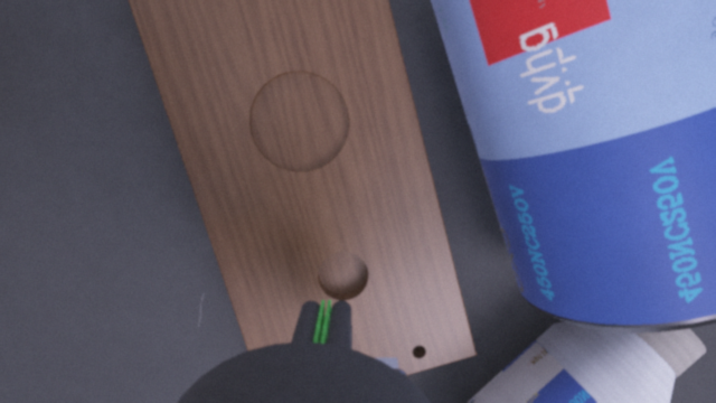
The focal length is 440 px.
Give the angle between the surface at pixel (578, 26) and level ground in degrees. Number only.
33

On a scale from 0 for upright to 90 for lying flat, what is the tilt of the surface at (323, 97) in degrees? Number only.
90

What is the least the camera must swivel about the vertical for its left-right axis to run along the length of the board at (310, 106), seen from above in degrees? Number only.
75

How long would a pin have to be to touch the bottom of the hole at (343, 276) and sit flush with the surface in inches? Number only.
0.3

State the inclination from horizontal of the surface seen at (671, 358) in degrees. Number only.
2

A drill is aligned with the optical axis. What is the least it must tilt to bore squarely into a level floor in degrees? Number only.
9

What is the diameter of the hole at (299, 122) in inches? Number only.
1.4

